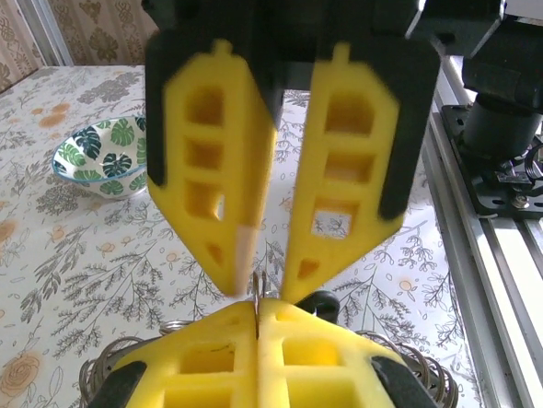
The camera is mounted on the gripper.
what's the forward distance to the leaf-patterned bowl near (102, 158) from the fingertips along the gripper's axis
a) 32.8 cm
b) 20.4 cm
c) 12.7 cm
d) 52.7 cm
a) 32.8 cm
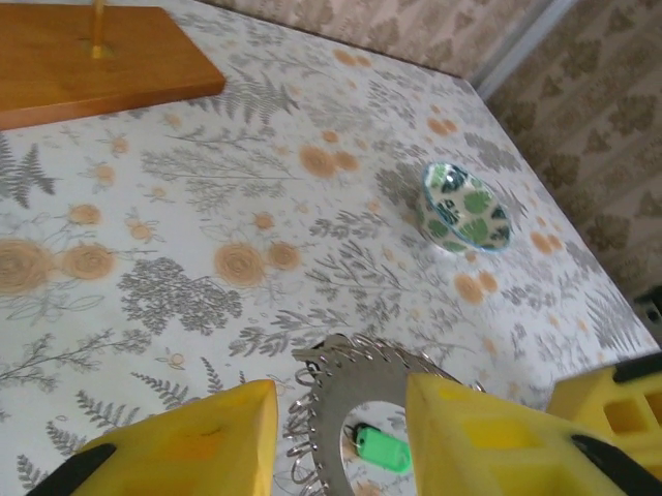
what's the forward distance to the leaf-patterned bowl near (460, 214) from the fingertips along the gripper's axis
a) 79.0 cm
b) 157.4 cm
c) 39.7 cm
c) 39.7 cm
